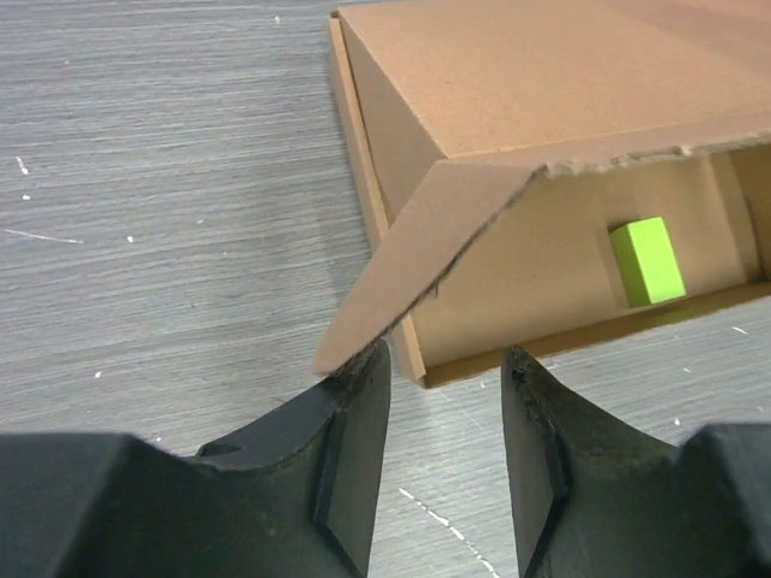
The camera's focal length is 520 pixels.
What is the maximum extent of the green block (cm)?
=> 5.0
